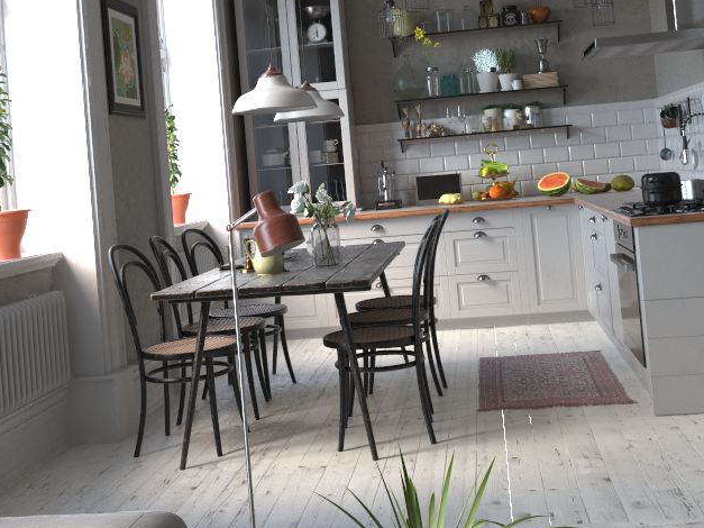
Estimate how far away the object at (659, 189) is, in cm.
451.7
